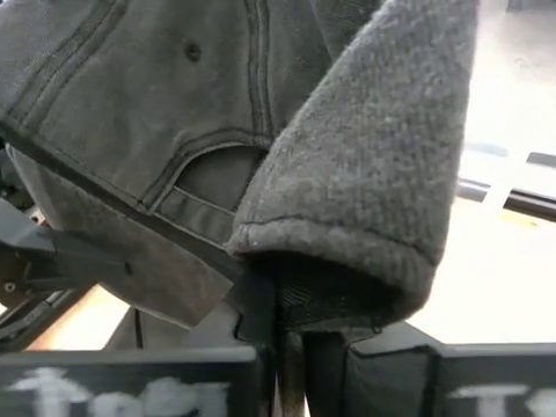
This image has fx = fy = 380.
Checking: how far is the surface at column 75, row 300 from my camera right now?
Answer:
Approximately 52.7 cm.
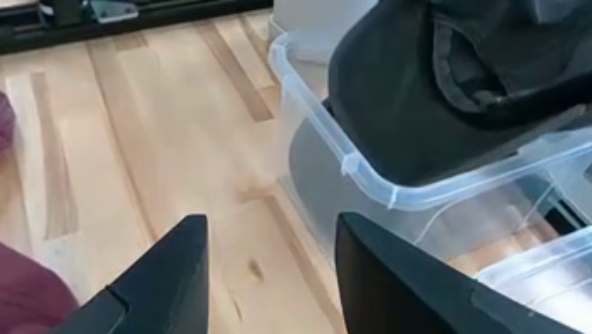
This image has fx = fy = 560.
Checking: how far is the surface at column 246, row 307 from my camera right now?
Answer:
Approximately 45.0 cm.
